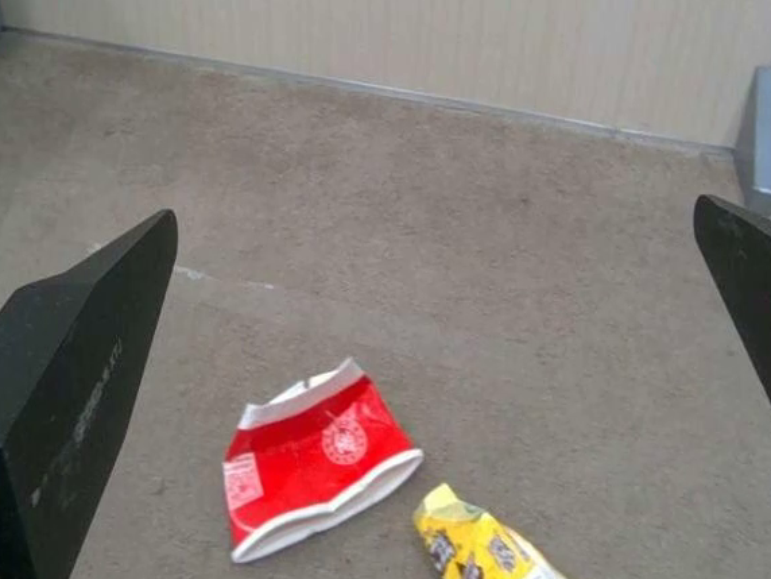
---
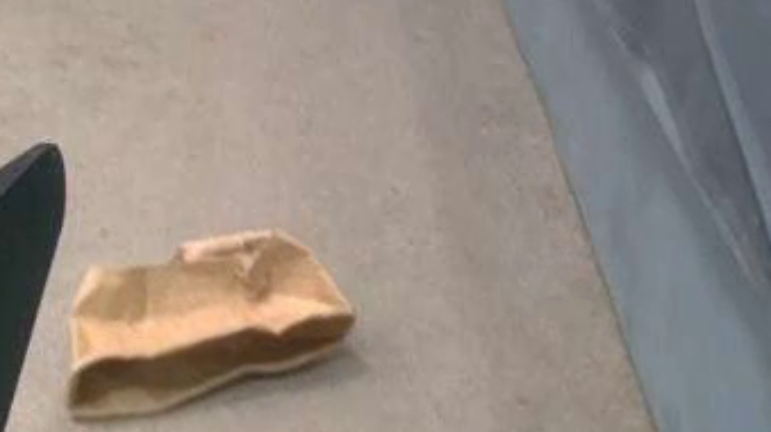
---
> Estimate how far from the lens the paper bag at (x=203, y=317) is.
84.2cm
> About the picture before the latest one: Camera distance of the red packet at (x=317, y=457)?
57.1cm
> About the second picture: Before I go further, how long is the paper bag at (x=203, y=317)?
20.3cm
